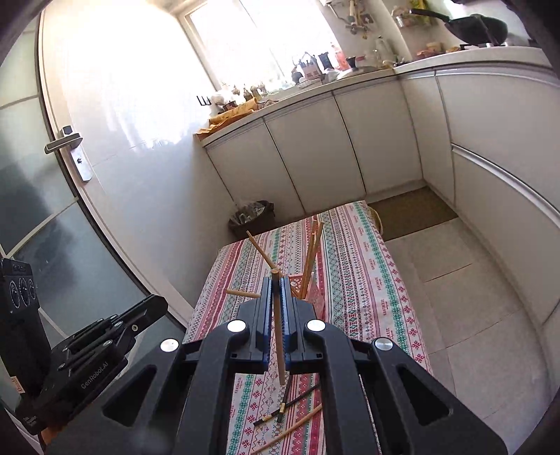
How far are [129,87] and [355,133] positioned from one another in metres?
1.168

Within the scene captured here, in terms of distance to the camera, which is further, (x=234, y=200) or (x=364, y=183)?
(x=234, y=200)

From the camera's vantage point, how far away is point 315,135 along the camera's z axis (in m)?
1.059

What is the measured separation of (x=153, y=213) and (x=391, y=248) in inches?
40.23

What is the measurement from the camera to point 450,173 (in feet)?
2.365

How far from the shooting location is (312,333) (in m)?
0.073

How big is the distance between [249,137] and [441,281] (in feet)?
3.804

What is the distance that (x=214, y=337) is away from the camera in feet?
0.230

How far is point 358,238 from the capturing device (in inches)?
23.44

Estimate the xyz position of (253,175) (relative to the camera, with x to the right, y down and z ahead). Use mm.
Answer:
(-131, -330, 1230)

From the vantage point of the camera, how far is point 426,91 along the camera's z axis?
608 millimetres

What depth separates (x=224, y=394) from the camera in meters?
0.047

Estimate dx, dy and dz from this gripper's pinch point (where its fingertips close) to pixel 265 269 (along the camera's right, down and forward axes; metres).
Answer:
(-0.036, 0.082, 0.536)

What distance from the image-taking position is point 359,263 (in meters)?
0.520

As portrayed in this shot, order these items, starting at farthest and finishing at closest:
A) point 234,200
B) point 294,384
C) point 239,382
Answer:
point 234,200 > point 239,382 > point 294,384

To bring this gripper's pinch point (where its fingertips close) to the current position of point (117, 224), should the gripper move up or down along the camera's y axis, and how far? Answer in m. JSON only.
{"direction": "up", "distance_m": 0.055}

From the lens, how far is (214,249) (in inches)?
40.37

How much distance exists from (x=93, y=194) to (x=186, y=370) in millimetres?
559

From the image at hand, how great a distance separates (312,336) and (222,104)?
1812 mm

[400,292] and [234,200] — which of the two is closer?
[400,292]

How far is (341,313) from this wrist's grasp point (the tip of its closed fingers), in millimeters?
347

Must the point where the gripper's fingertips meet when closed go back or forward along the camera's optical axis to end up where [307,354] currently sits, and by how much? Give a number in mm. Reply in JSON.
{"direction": "back", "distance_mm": 63}

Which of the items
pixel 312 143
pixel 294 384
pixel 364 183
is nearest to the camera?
pixel 294 384

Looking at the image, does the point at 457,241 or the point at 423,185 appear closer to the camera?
the point at 457,241

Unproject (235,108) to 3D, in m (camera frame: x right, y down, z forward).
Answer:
(-0.270, -0.818, 1.253)

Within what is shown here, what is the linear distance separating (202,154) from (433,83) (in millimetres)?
1224

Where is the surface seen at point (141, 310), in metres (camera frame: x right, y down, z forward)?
(-0.106, 0.063, 0.138)
